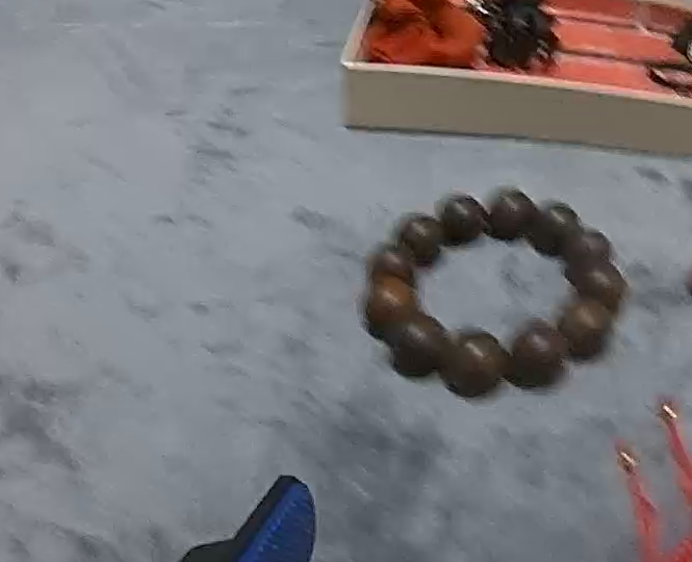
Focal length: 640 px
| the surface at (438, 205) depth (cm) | 27 |
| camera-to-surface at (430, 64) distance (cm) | 34 |
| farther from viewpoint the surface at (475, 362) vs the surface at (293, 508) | surface at (475, 362) |
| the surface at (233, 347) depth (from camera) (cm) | 21 |
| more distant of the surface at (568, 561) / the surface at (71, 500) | surface at (71, 500) |
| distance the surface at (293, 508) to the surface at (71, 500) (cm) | 10 |
